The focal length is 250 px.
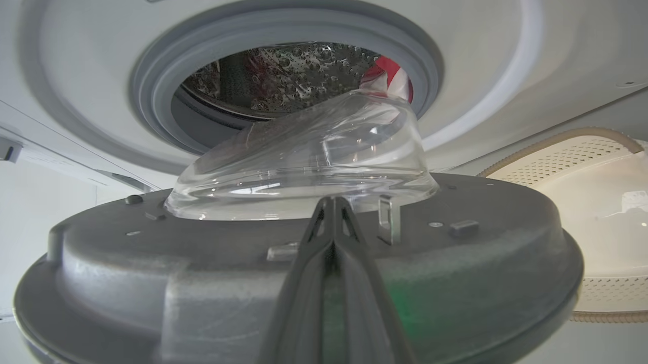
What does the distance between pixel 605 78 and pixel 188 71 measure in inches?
13.12

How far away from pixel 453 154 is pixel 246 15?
0.340 m

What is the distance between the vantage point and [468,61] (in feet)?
0.639

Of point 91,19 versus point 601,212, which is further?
point 601,212

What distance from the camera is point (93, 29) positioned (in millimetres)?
143

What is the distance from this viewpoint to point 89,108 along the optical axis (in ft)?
0.713

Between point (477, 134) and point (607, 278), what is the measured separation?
30.7 cm

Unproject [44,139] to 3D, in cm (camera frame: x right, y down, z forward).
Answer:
(-27.4, -5.9, 23.4)

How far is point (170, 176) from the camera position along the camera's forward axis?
1.272 feet

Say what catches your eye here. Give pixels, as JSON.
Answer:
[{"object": "large round washing machine door", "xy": [223, 303]}, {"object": "clear bulging glass bowl", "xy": [304, 157]}]

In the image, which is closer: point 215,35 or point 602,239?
point 215,35

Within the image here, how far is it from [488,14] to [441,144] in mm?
219

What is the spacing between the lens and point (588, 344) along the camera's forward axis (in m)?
0.375

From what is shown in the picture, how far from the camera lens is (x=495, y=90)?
231 millimetres

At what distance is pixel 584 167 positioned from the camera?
330mm

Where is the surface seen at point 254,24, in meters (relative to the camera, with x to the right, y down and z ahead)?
(-0.044, -0.110, 0.155)

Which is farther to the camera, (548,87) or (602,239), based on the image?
(602,239)

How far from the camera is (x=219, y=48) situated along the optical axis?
168mm
